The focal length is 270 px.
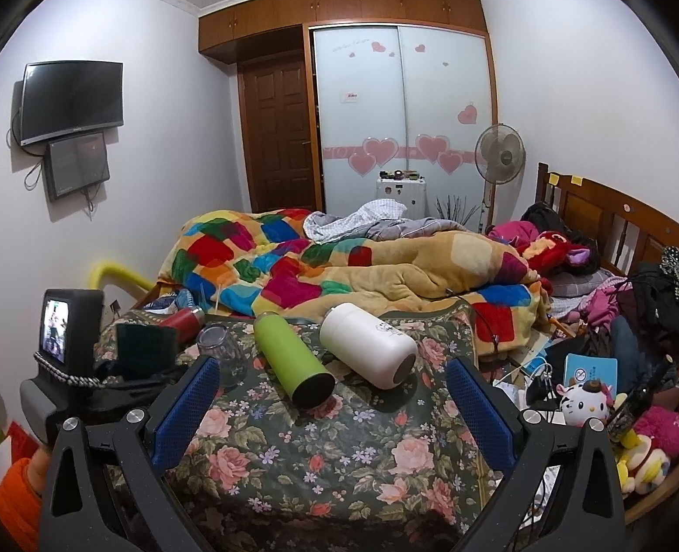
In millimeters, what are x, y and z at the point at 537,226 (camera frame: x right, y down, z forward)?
(976, -248, 1057)

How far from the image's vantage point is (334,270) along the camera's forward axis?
84.8cm

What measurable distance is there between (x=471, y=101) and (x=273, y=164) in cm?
207.2

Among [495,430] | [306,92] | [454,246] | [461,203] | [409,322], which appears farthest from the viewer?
[306,92]

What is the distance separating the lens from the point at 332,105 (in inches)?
73.63

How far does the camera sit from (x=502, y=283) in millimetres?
687

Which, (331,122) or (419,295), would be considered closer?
(419,295)

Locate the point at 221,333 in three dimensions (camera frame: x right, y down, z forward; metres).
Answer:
(-0.175, 0.085, 0.368)

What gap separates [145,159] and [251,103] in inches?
61.09

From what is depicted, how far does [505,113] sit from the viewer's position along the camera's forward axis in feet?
5.121

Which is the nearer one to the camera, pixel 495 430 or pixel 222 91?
pixel 495 430

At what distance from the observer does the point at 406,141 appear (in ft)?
6.358

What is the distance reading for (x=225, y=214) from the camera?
1.091 meters

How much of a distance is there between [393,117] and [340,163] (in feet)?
1.942

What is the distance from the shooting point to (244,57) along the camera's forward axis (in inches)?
80.15

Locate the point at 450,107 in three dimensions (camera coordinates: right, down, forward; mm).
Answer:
(906, -1359, 1744)

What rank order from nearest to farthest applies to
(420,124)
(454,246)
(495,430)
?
(495,430) → (454,246) → (420,124)

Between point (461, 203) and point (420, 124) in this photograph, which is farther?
point (461, 203)

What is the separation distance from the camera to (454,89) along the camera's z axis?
1.660m

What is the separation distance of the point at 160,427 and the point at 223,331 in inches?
13.09

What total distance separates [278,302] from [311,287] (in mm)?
125

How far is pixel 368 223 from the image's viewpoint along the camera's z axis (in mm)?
993

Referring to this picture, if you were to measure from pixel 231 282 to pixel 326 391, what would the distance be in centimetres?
58.1
